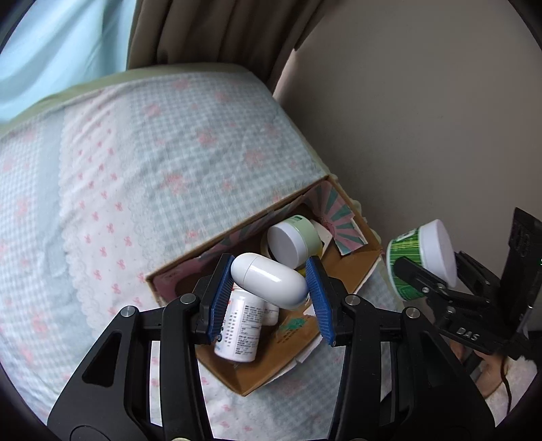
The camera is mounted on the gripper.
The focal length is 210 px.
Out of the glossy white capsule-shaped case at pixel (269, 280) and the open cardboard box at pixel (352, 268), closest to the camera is the glossy white capsule-shaped case.
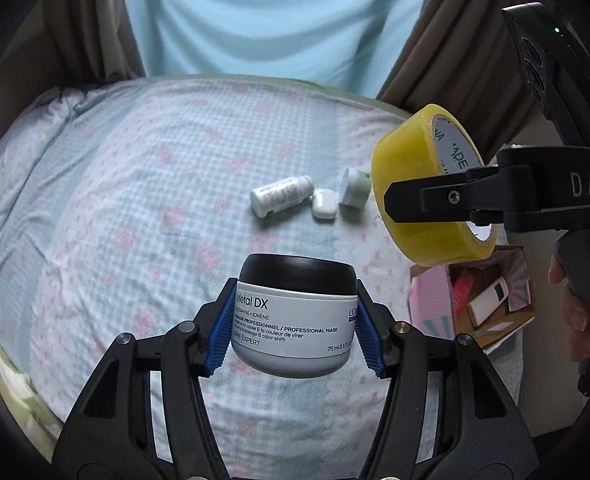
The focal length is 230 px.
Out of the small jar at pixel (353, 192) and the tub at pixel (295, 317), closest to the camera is the tub.
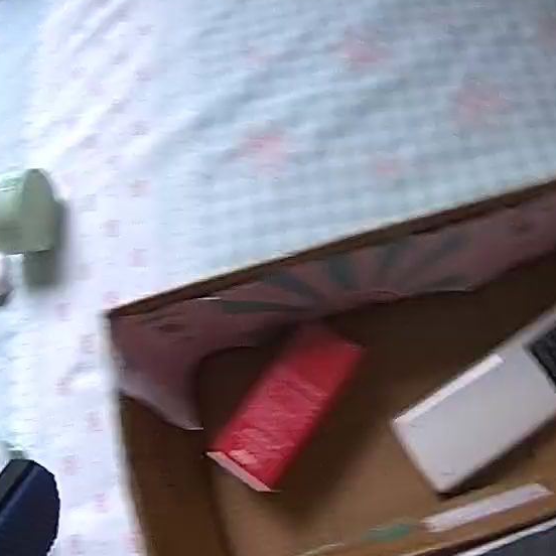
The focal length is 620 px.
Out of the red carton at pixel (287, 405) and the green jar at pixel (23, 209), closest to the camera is the red carton.
